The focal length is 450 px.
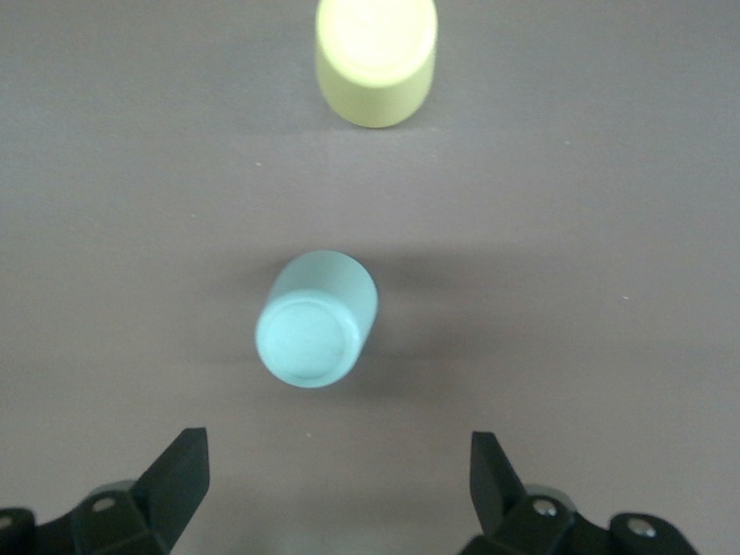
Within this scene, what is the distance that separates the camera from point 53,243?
0.311 metres

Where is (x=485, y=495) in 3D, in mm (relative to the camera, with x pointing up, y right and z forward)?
(-63, 32, 129)

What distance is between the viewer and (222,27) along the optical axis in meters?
0.282

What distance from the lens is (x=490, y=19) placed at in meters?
0.281

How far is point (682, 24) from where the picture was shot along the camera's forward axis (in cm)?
28.1

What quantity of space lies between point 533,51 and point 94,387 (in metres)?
0.390

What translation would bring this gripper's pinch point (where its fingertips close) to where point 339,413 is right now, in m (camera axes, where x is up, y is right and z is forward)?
(-0.041, -0.015, 0.173)

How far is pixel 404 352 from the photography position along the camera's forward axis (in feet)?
1.072

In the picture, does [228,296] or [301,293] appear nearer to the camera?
[301,293]

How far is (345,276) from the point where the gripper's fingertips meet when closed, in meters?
0.126

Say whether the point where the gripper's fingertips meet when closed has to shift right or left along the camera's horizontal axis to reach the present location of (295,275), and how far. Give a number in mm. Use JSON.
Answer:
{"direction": "left", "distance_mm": 35}

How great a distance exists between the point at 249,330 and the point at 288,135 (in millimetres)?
139

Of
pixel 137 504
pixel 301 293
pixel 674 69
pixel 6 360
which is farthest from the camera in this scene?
pixel 6 360

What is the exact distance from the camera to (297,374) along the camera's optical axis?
0.789 ft

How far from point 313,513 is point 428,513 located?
0.091m

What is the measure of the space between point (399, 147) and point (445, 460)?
0.774 ft

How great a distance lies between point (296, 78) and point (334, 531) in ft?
1.118

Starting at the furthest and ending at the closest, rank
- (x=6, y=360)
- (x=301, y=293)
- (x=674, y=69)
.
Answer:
(x=6, y=360) > (x=674, y=69) > (x=301, y=293)

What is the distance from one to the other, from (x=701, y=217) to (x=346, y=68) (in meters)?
0.263

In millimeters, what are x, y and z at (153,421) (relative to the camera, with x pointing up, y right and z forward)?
(-108, -167, 338)

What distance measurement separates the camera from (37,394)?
13.15 inches

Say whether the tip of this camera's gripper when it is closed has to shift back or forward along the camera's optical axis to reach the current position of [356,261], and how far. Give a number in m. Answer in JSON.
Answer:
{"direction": "forward", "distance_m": 0.146}

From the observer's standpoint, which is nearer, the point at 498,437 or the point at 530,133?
the point at 530,133

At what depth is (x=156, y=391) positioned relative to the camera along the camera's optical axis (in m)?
0.334

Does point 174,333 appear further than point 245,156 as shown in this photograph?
Yes

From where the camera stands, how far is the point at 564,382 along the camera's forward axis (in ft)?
1.086

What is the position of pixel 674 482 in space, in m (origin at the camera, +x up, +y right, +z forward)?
(-0.160, 0.237, 0.348)
